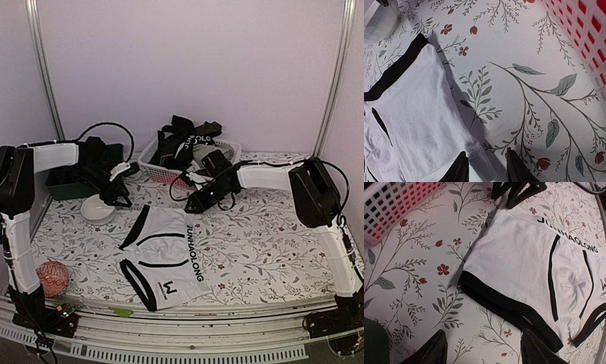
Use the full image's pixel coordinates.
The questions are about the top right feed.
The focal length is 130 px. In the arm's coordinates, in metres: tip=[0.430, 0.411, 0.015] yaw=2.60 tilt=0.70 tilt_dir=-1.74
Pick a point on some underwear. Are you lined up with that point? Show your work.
Underwear: at (413, 114)
Spot straight below the gripper: (489, 154)
Gap right in the picture ≈ -0.091 m
Gap up in the picture ≈ 0.034 m
Picture right, in the arm's axes = (cos(yaw), sin(yaw)) = (cos(2.60), sin(2.60)) = (-0.857, 0.516)
Picture up, in the arm's axes = (-sin(yaw), cos(yaw)) = (-0.516, -0.857)
Move = gap right * picture right + gap up * picture up = -0.091 * (-0.857, 0.516) + 0.034 * (-0.516, -0.857) = (0.060, -0.076) m
Goal = tip + move = (0.430, 0.411) + (0.060, -0.076) = (0.490, 0.335) m
Distance to move = sqrt(0.060^2 + (-0.076)^2) = 0.097 m
Lined up (within 0.02 m)? 0.097 >= 0.02, so no
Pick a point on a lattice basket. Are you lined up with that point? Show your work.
Lattice basket: at (587, 45)
Spot straight below the gripper: (489, 154)
Gap right in the picture ≈ 0.074 m
Gap up in the picture ≈ 0.069 m
Picture right, in the arm's axes = (cos(yaw), sin(yaw)) = (cos(2.60), sin(2.60)) = (-0.857, 0.516)
Picture up, in the arm's axes = (-sin(yaw), cos(yaw)) = (-0.516, -0.857)
Move = gap right * picture right + gap up * picture up = 0.074 * (-0.857, 0.516) + 0.069 * (-0.516, -0.857) = (-0.099, -0.021) m
Goal = tip + move = (0.430, 0.411) + (-0.099, -0.021) = (0.331, 0.390) m
Distance to move = sqrt((-0.099)^2 + (-0.021)^2) = 0.101 m
Lined up (within 0.02 m)? 0.101 >= 0.02, so no
